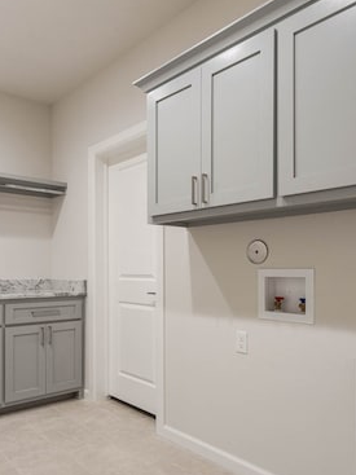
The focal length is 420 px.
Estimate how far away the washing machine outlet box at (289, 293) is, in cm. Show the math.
Opposite edges: (257, 296), (313, 296)
Real size ≈ 27.9 cm
Size in pixels = 313 - 257 = 56 px
Distance = focal length · real size / size in pixels = 420 · 27.9 / 56 = 209.2 cm
